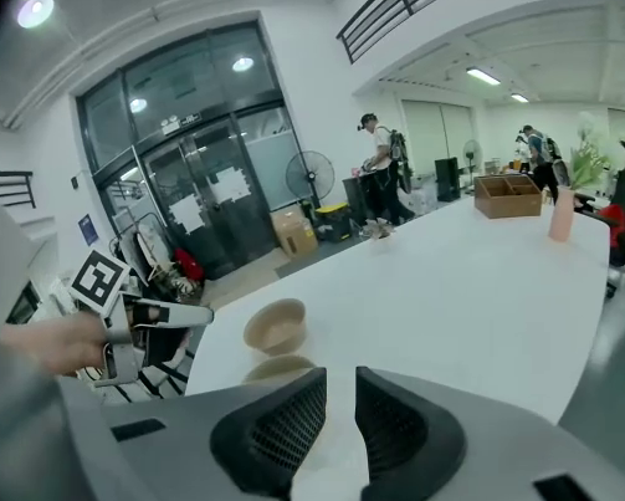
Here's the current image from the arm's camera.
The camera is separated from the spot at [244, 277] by 292cm.
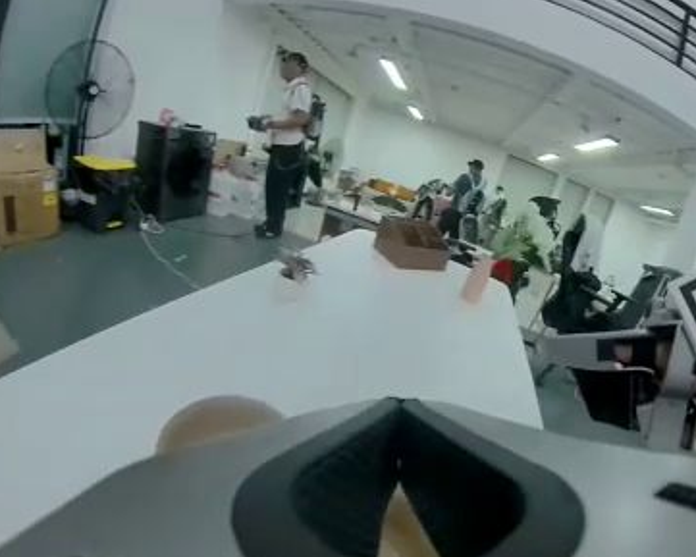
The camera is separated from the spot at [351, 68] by 481cm.
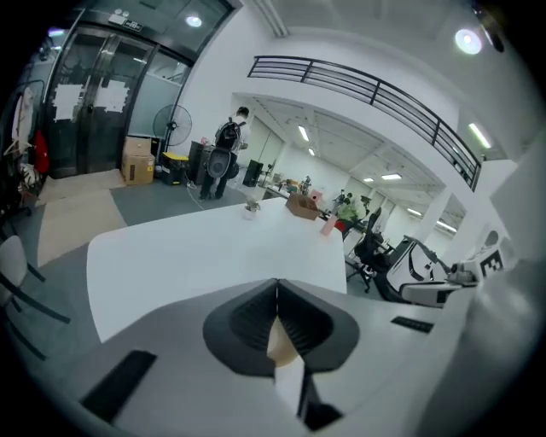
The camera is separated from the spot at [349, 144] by 343cm.
